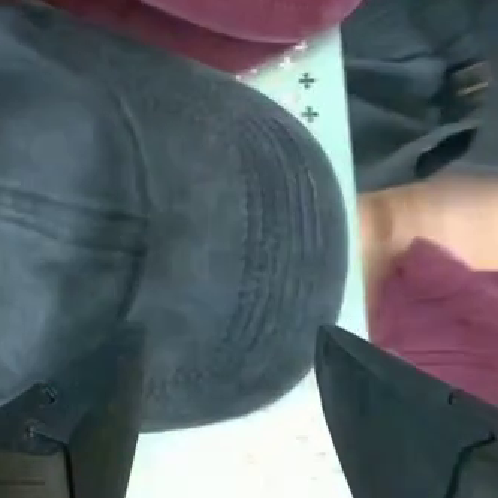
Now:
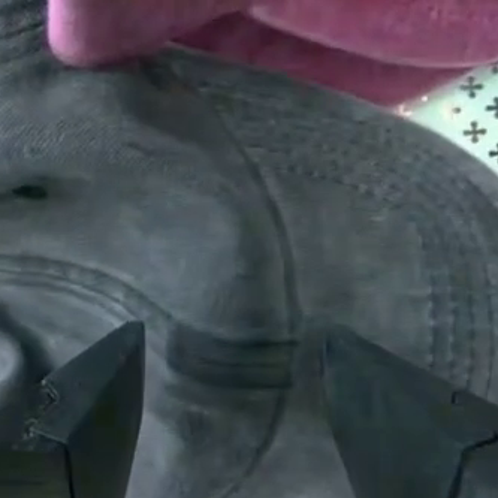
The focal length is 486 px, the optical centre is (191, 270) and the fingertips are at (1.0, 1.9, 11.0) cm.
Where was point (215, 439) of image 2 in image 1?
[84, 292]
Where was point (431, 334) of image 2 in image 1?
[246, 220]
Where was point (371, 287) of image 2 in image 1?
[202, 187]
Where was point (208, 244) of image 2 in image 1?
[79, 150]
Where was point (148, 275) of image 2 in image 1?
[34, 179]
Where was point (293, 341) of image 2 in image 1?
[145, 221]
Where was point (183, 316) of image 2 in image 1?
[58, 202]
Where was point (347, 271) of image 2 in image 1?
[185, 174]
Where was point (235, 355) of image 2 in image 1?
[99, 228]
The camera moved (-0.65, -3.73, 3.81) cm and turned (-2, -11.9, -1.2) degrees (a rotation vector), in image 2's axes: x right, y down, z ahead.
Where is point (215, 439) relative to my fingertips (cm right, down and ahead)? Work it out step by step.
Same point in image 1: (84, 292)
Lens distortion: small
Corrected for the turn = (84, 292) rotated by (2, 11.9, 1.2) degrees = (186, 273)
Disparity in y = 273 − 439 = -166 px
Pixels from centre = 273 − 270 = 3 px
Depth = (focal length × move down − pixels from centre × move ahead) / disparity = (486 × (-3.73) − 3 × 3.81) / (-166) = (-1812.78 − 11.43) / (-166) = -1824.21 / (-166) = 11.0 cm
Right of the camera = (x − centre x) × depth / focal length = (215 − 191) × 11.0 / 486 = 0.5 cm
Down from the camera = (y − centre y) × depth / focal length = (439 − 270) × 11.0 / 486 = 3.8 cm
From the fingertips = (right, down, depth) − fingertips = (0.5, 3.8, 11.0) − (1.0, 1.9, 11.0) = (-0.5, 1.9, 0.0) cm
Would the fingertips close on that exact spot? no
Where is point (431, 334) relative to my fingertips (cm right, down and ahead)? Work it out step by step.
Same point in image 1: (246, 220)
Lens distortion: small
Corrected for the turn = (246, 220) rotated by (2, 11.9, 1.2) degrees = (354, 202)
Disparity in y = 202 − 334 = -132 px
Pixels from centre = 202 − 270 = -68 px
Depth = (focal length × move down − pixels from centre × move ahead) / disparity = (486 × (-3.73) − (-68) × 3.81) / (-132) = (-1812.78 − (-259.08)) / (-132) = -1553.7 / (-132) = 11.8 cm
Right of the camera = (x − centre x) × depth / focal length = (431 − 191) × 11.8 / 486 = 5.8 cm
Down from the camera = (y − centre y) × depth / focal length = (334 − 270) × 11.8 / 486 = 1.6 cm
From the fingertips = (right, down, depth) − fingertips = (5.8, 1.6, 11.8) − (1.0, 1.9, 11.0) = (4.8, -0.3, 0.8) cm
Would the fingertips close on that exact spot? maybe
